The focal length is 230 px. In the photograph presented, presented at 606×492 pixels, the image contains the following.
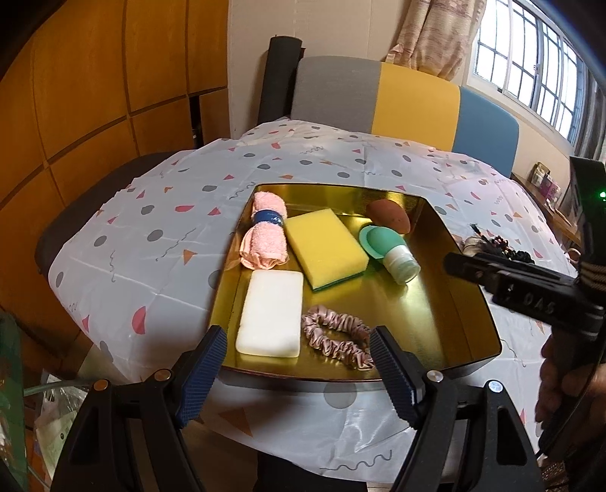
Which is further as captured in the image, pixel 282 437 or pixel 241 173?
pixel 241 173

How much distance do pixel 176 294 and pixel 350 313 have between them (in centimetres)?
20.4

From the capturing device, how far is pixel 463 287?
9.15 inches

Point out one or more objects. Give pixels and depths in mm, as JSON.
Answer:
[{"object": "gold tray", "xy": [442, 309], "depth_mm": 248}, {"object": "brown pouf", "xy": [388, 215], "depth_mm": 311}, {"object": "pink rolled towel", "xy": [264, 235], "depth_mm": 268}]

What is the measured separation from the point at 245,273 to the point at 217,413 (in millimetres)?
163

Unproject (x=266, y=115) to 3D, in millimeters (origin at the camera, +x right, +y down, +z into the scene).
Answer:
(-165, -770, 1025)

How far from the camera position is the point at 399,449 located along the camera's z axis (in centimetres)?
14.5

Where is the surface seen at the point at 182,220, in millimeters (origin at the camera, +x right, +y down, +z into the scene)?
(-193, -73, 351)

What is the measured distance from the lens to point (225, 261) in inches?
8.76

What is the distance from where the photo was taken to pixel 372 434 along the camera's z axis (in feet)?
0.517

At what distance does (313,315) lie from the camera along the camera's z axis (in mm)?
221

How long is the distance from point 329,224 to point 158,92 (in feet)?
3.285

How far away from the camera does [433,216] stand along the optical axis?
0.306 m

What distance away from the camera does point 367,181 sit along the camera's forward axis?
46.4cm

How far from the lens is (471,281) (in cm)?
13.6

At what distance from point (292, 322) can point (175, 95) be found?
1141 mm

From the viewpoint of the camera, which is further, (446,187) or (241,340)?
(446,187)

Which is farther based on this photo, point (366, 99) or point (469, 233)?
point (366, 99)
